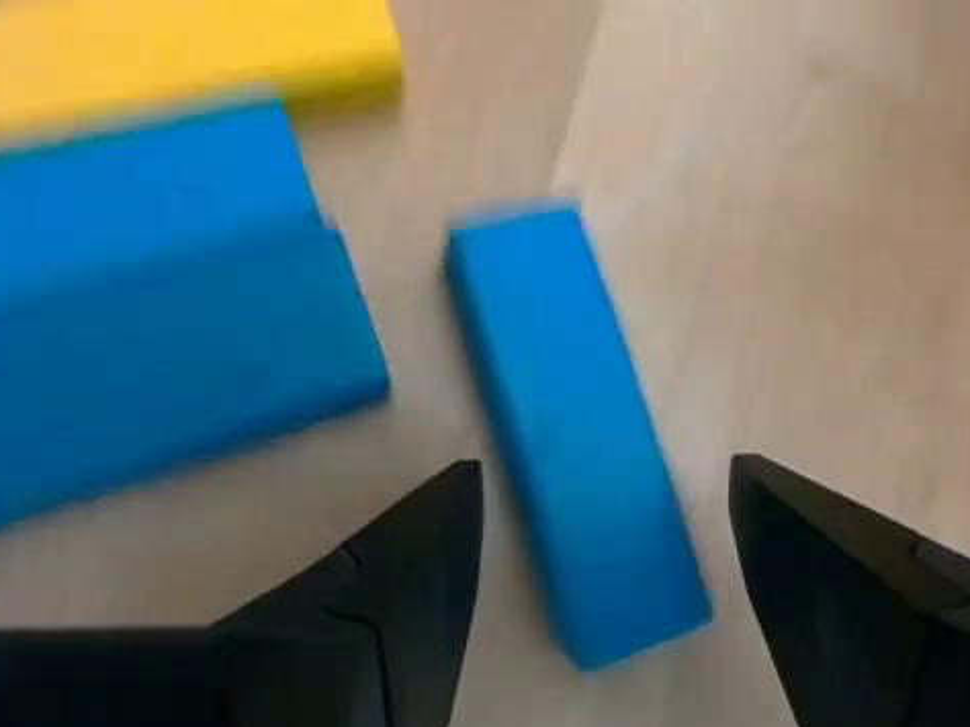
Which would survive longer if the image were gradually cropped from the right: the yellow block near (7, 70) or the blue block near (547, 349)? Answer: the yellow block
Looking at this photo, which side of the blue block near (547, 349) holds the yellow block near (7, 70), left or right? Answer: left
